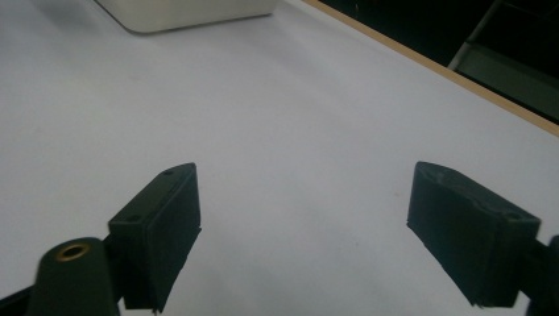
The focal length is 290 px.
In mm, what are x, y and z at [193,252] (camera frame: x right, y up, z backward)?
(-48, -53, -160)

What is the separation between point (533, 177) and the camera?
274 millimetres

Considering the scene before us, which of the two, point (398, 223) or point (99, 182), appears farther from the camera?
point (398, 223)

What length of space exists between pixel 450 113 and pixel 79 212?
35.9 centimetres

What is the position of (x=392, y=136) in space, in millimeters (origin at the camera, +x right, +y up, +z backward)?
(108, 21, -273)

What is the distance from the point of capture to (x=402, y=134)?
278 millimetres

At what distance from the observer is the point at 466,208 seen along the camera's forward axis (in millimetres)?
74

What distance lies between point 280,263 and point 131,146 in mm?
131

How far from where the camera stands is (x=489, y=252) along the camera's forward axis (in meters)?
0.067

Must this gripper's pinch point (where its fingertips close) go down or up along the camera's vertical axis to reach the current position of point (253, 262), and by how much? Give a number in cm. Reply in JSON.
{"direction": "down", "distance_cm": 5.3}

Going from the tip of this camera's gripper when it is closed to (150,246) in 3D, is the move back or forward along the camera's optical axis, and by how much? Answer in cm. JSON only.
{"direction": "back", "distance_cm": 4.9}

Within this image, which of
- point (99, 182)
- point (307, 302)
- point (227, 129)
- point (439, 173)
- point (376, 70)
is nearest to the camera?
point (439, 173)

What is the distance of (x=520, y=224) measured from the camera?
63 millimetres

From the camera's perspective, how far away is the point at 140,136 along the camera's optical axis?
211mm

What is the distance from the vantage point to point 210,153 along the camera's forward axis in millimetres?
213

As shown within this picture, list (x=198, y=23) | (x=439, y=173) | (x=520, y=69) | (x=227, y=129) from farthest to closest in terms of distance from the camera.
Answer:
(x=520, y=69), (x=198, y=23), (x=227, y=129), (x=439, y=173)

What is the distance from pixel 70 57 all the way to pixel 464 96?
439mm

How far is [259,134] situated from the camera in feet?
0.777

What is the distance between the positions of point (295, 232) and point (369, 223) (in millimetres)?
55

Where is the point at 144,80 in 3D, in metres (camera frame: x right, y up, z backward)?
(-0.121, 0.069, -0.256)

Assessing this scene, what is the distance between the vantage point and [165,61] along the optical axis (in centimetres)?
28.2

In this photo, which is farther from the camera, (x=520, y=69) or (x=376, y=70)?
(x=520, y=69)

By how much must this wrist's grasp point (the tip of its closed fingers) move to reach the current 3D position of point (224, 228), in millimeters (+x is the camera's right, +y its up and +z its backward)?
(-42, -36, -62)

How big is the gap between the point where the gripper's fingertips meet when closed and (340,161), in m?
0.130

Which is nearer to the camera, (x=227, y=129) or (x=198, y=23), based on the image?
(x=227, y=129)

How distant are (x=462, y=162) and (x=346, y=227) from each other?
0.505 ft

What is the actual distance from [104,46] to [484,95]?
45.5cm
